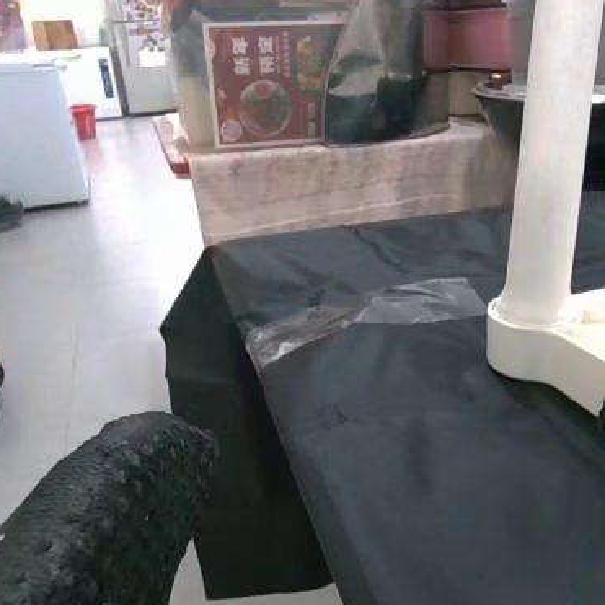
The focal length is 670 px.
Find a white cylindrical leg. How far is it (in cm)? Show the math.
Location: (537, 294)
Edges: (520, 150), (583, 159)
Size in the image = sqrt((583 - 520)^2 + (159 - 150)^2) = 64 px
Physical size: about 3.3 cm
Distance from the camera = focal length * physical size / size in the image = 670 * 3.3 / 64 = 34.5 cm
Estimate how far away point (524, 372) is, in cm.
38.9
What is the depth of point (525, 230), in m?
0.374
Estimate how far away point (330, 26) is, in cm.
108.9
